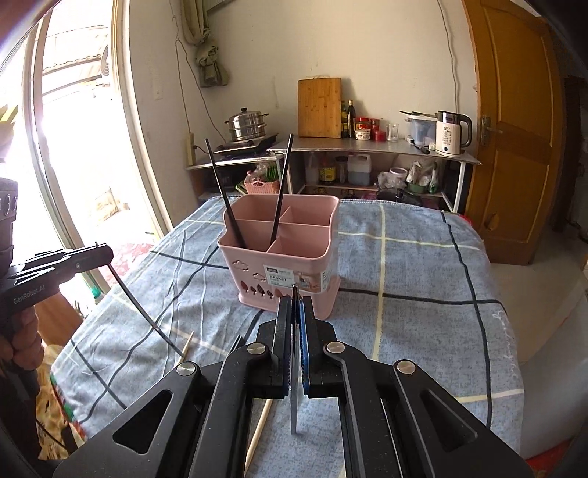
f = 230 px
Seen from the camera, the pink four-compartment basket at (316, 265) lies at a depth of 246 millimeters.
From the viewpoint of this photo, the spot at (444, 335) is 236 millimeters away.
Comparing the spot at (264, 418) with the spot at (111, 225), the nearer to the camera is the spot at (264, 418).
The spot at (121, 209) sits 3116 millimeters from the camera.
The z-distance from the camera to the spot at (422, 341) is 239 millimeters.
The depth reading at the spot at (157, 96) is 1020 millimeters.
